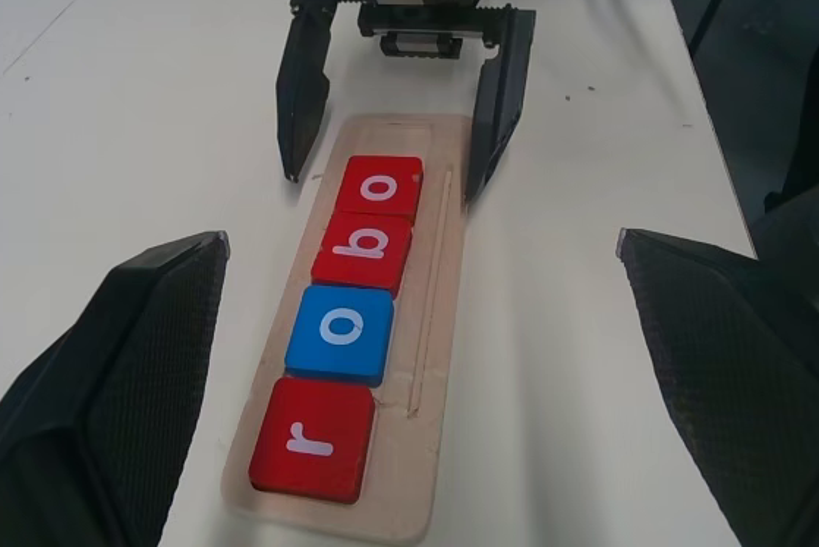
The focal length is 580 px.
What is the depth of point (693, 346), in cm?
8.2
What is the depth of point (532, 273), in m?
0.20
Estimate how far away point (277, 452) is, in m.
0.16
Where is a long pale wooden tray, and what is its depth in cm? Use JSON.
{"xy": [393, 509], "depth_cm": 15.0}
